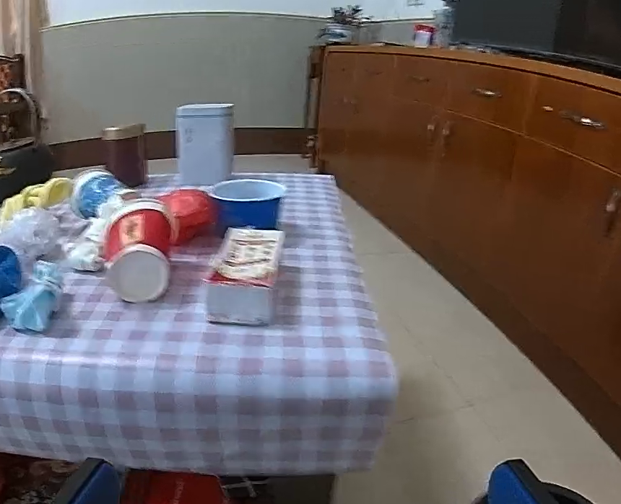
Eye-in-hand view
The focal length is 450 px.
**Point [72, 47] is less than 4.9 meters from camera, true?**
Yes

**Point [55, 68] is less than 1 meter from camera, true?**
No

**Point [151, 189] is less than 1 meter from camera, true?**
Yes

